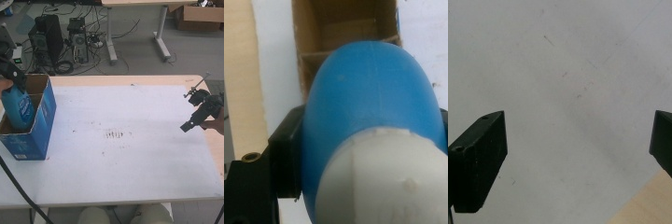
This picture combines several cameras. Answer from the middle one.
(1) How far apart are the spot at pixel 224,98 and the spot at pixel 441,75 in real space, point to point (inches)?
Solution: 43.4 inches
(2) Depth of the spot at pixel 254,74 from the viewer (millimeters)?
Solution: 400 millimeters
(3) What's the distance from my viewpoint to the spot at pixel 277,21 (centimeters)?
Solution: 37.7 centimeters
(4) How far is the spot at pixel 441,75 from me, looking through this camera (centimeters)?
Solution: 33.4 centimeters
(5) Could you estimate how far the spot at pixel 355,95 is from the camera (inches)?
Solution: 2.9 inches
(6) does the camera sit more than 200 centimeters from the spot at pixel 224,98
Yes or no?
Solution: no
